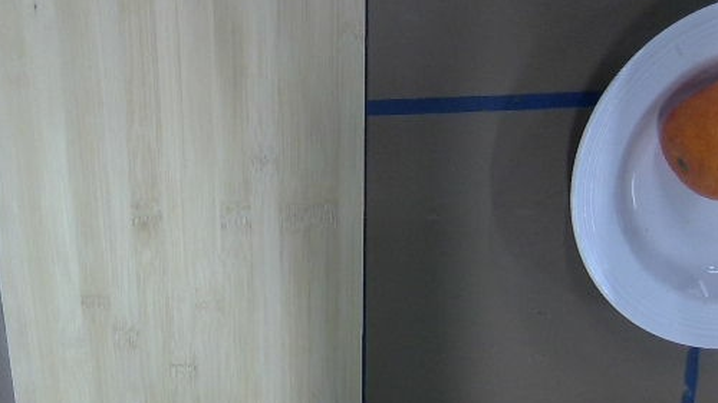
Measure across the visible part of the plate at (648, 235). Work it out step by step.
Actual size ≈ 17.9 cm
Edges: (646, 45), (646, 329)
Apparent size = 329 - 45 = 284 px
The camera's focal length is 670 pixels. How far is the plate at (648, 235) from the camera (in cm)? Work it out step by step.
Distance from the camera = focal length × actual size / apparent size = 670 × 17.9 / 284 = 42.2 cm
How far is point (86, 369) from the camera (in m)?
0.461
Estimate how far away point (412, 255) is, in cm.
45.3
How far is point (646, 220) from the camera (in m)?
0.433
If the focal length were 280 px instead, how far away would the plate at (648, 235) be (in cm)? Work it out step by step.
Distance from the camera = focal length × actual size / apparent size = 280 × 17.9 / 284 = 17.6 cm
